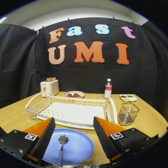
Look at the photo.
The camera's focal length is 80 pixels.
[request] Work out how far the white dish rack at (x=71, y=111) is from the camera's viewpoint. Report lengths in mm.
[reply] around 422 mm
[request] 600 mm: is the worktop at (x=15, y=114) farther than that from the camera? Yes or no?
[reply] no
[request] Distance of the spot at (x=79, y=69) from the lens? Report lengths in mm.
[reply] around 883 mm
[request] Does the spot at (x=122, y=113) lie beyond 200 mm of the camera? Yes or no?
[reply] yes
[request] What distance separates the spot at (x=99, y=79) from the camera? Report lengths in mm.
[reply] around 852 mm
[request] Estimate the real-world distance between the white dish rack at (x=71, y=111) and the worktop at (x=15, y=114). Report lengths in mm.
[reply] around 377 mm
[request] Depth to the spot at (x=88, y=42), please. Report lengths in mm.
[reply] around 796 mm
